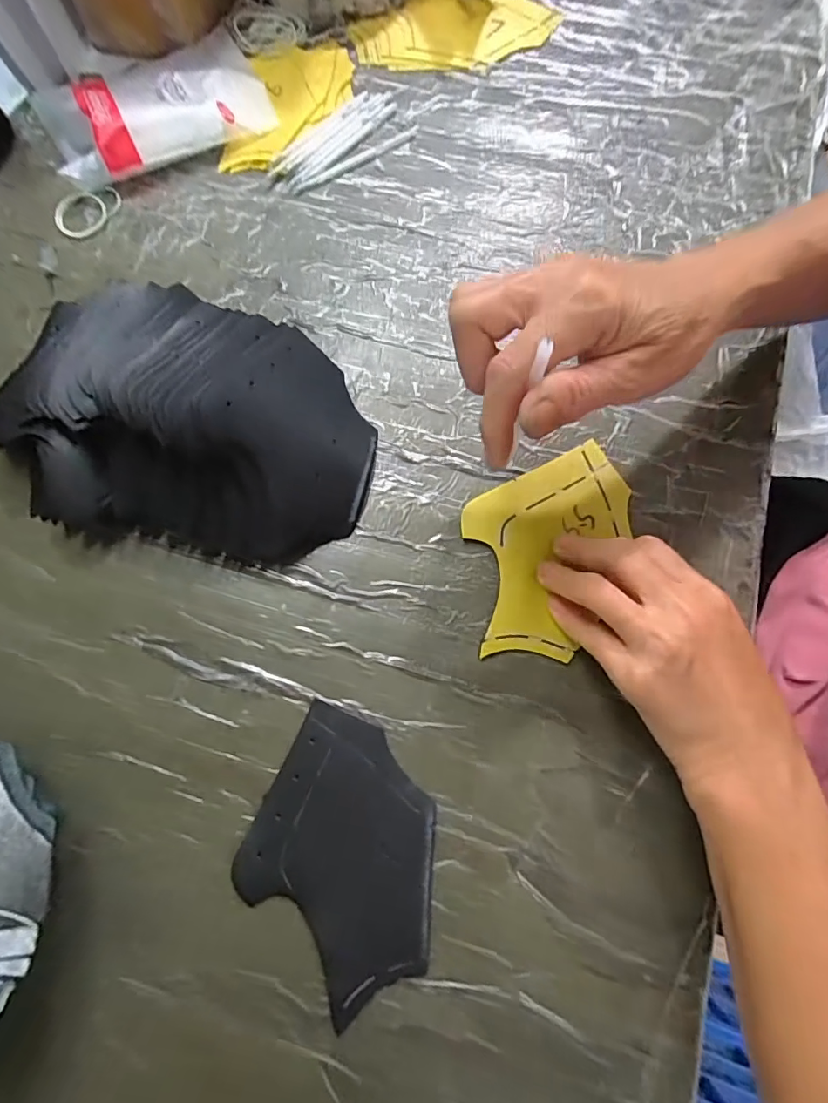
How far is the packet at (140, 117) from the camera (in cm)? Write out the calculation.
Opposite edges: (56, 148), (258, 76)
Real size ≈ 17.6 cm
Apparent size = sqrt((258 - 56)^2 + (148 - 76)^2) = 214 px
Focal length ≈ 500 px
Depth = focal length * real size / apparent size = 500 * 17.6 / 214 = 41.1 cm
